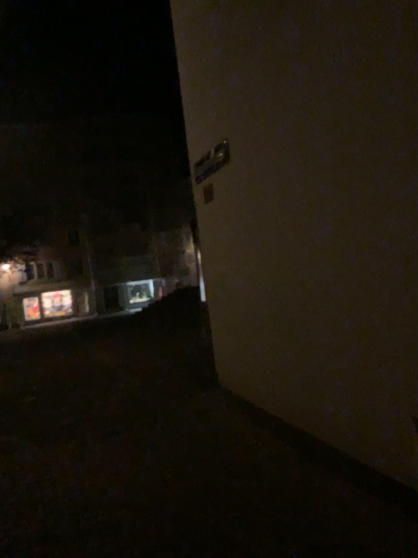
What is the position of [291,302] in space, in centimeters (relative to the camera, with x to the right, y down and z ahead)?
(60, 17, 351)

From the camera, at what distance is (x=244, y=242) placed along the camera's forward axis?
412cm

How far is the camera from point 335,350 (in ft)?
10.1

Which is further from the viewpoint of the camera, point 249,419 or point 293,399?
point 249,419

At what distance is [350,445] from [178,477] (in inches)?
49.0

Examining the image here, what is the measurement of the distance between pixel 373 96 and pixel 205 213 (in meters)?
2.58

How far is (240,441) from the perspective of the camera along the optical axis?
3.91 metres

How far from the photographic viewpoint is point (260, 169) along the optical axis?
3687mm

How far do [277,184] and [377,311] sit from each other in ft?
4.14

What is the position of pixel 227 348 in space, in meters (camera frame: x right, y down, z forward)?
(0.18, 0.70, 4.81)

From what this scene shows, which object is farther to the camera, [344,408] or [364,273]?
[344,408]

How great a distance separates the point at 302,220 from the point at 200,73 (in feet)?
7.24

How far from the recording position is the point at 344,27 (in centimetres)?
261

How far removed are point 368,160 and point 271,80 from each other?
1.18 m

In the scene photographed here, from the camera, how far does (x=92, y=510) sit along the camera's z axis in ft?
10.4

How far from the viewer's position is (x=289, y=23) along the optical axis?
10.1ft

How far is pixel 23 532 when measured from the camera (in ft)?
9.86

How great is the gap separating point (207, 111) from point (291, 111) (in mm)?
1561

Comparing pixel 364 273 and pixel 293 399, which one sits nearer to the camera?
pixel 364 273

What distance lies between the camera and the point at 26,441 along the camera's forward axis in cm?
470

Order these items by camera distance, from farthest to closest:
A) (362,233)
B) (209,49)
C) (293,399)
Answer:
(209,49)
(293,399)
(362,233)

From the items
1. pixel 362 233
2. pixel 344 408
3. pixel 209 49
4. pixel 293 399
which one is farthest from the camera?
pixel 209 49

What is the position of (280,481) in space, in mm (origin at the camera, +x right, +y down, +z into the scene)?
(469, 1332, 3158)
